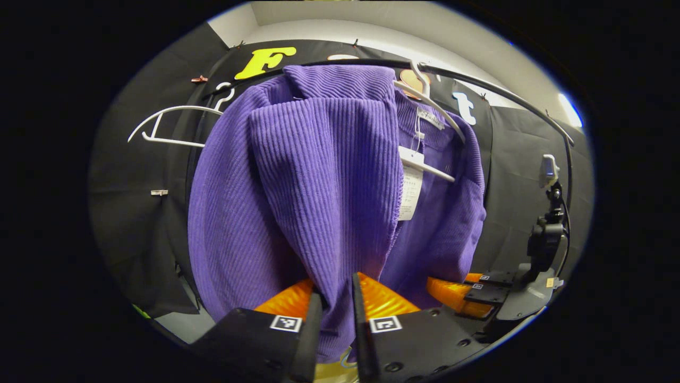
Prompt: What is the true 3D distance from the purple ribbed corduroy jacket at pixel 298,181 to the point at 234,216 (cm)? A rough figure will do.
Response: Roughly 5 cm

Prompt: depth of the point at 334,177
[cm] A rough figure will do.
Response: Roughly 11 cm

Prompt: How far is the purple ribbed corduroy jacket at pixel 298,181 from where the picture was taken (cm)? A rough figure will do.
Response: Roughly 9 cm

